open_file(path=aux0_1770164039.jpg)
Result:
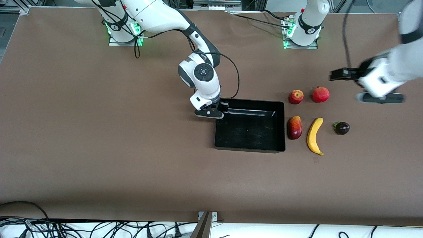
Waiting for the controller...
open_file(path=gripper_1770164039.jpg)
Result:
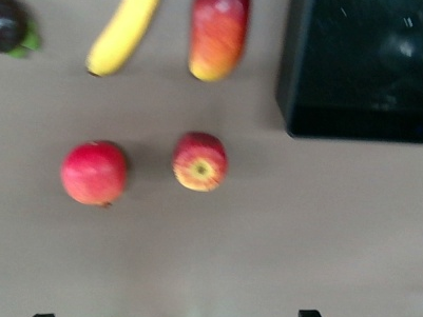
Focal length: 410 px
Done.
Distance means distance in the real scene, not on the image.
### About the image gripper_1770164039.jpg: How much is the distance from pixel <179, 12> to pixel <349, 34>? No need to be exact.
21 centimetres

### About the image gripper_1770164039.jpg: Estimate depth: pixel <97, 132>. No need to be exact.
53 centimetres

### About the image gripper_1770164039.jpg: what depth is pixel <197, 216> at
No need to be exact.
59 centimetres

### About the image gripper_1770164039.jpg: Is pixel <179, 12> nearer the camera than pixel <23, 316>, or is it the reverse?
Pixel <179, 12>

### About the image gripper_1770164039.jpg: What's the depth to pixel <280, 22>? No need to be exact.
49 centimetres

